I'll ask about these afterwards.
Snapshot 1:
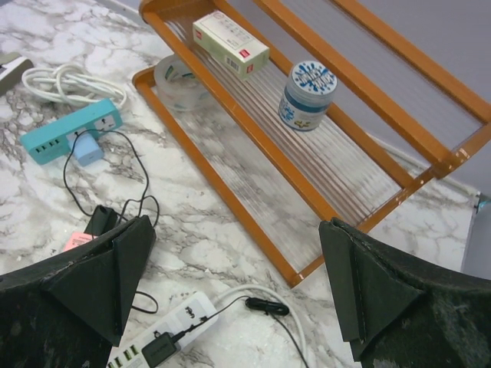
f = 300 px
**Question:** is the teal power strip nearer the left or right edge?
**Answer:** left

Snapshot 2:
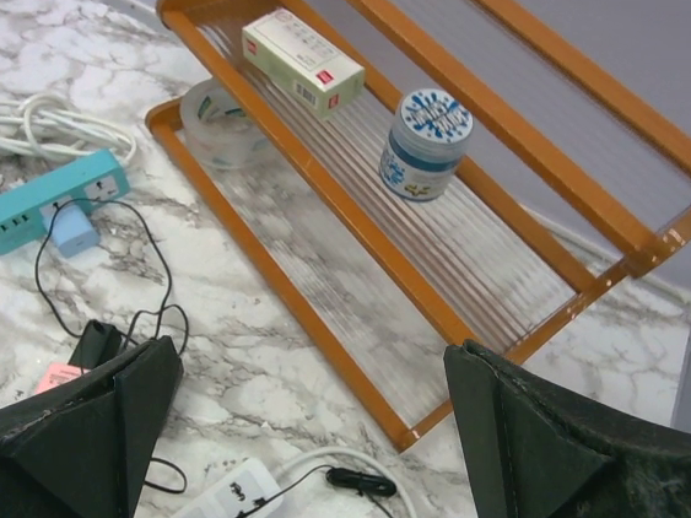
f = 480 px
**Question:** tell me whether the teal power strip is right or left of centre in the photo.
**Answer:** left

